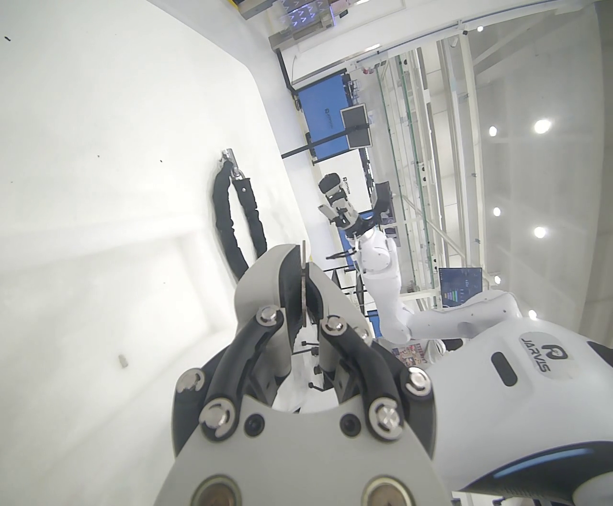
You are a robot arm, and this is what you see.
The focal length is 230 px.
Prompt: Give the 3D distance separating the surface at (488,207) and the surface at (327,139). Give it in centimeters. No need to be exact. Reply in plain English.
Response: The real-world distance between the surface at (488,207) and the surface at (327,139) is approximately 365 cm.

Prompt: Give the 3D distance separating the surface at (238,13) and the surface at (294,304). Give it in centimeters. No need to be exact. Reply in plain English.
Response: The real-world distance between the surface at (238,13) and the surface at (294,304) is approximately 403 cm.

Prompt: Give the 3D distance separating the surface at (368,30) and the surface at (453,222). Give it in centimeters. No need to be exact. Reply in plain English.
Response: The real-world distance between the surface at (368,30) and the surface at (453,222) is approximately 363 cm.

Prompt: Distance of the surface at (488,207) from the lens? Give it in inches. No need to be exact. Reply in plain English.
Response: The surface at (488,207) lies at roughly 157 in from the camera.

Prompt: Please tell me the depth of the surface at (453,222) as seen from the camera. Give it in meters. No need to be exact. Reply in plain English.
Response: The surface at (453,222) has a depth from the camera of 4.58 m.

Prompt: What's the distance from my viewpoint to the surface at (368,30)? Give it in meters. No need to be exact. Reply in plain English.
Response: Along the camera's viewing axis, the surface at (368,30) is 2.97 m out.

